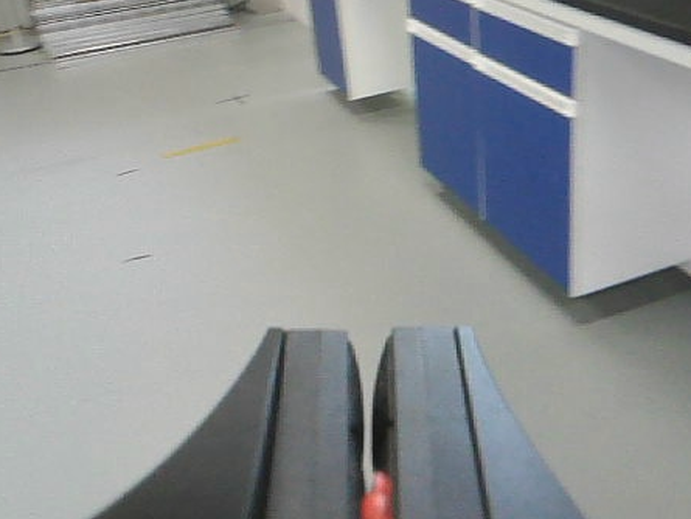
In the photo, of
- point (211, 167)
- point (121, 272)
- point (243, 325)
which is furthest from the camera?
point (211, 167)

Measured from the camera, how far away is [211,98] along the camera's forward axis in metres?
3.208

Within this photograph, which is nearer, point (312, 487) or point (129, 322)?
point (312, 487)

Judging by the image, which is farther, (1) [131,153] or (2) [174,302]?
(1) [131,153]

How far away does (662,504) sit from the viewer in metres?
1.308

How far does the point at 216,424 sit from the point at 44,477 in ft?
5.140

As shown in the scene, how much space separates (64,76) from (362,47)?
171.3 cm

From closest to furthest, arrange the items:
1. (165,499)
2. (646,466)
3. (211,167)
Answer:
(165,499) → (646,466) → (211,167)

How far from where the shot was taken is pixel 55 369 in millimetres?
1787

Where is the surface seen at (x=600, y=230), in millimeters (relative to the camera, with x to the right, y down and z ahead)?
(531, -60, 1587)

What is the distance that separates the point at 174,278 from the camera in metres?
2.043

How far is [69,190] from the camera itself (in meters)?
2.578

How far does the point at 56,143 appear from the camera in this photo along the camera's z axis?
9.692 ft

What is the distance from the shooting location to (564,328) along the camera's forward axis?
1702 millimetres

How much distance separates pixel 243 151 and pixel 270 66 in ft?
3.146

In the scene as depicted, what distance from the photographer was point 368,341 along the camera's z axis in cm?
174.2

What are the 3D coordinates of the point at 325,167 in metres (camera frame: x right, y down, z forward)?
(-0.068, -0.307, 2.532)

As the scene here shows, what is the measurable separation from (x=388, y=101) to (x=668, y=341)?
5.367 feet

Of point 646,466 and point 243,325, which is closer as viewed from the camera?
point 646,466

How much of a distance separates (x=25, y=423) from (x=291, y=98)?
1.822 meters

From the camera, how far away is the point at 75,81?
11.753ft

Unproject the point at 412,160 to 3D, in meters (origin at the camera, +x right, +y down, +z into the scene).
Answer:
(0.219, -0.324, 2.495)

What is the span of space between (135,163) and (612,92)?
1794 millimetres
